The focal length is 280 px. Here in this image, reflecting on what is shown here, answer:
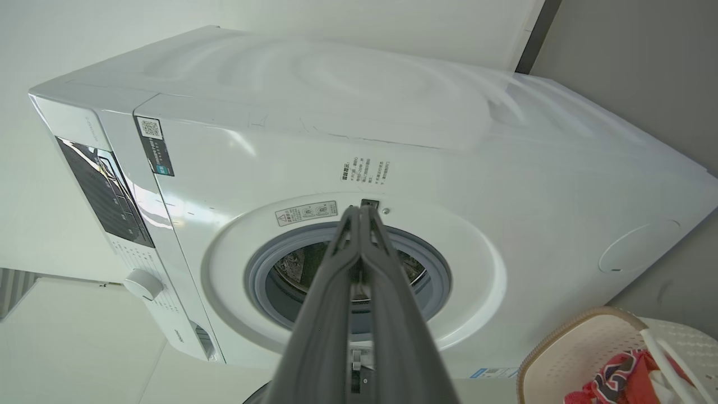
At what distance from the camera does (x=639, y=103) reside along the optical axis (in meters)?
0.481

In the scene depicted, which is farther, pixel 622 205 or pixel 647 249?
pixel 647 249

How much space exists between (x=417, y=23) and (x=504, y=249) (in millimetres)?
636

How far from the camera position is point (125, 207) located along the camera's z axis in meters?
0.341

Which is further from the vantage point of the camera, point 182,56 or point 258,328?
point 258,328

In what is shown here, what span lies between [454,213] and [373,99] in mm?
183

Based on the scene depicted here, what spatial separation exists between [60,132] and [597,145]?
2.081ft

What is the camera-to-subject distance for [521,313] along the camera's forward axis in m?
0.483

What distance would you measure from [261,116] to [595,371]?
0.690 metres

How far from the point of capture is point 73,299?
117.8 centimetres

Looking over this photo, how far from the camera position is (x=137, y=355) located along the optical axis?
3.518ft

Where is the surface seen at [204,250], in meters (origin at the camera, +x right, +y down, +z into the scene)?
(-0.210, 0.071, 0.379)

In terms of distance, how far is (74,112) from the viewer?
0.262 meters

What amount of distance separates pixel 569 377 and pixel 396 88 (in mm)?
611

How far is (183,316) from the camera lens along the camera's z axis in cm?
50.3

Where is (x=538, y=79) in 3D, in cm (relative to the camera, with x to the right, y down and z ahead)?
(47.6, -31.3, 71.0)

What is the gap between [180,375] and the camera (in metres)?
1.004

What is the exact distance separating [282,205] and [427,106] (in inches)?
9.22

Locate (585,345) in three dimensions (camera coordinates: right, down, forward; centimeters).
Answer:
(38.1, 24.5, 44.2)

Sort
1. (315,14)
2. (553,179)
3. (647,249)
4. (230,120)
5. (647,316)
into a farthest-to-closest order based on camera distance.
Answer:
(315,14) > (647,316) > (647,249) > (553,179) > (230,120)

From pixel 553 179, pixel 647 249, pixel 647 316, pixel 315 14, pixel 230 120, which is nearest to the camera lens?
pixel 230 120

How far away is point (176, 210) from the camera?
13.12 inches

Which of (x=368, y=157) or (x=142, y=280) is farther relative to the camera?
(x=142, y=280)
